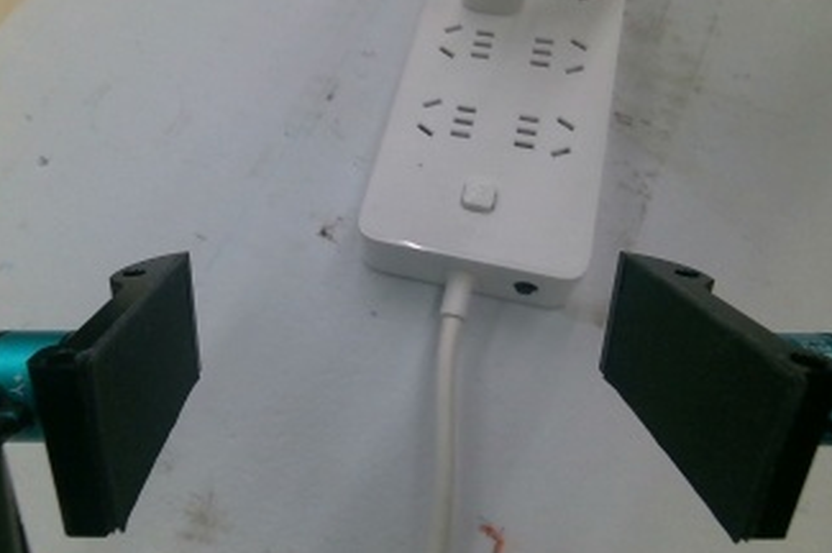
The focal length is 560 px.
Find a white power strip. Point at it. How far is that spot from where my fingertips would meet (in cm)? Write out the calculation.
Where the fingertips would meet: pixel (398, 315), depth ≈ 11.4 cm
White power strip: pixel (480, 203), depth ≈ 20.8 cm
Ahead = object depth - fingertip depth = 20.8 - 11.4 = 9.4 cm
Right of the fingertips ≈ 3.8 cm
Down from the fingertips ≈ -3.6 cm
Total distance = √(ahead² + right² + down²) = √(9.4² + 3.8² + (-3.6)²) = 10.8 cm
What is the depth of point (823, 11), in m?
0.263
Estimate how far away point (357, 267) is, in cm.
23.9
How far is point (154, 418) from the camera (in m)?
0.088
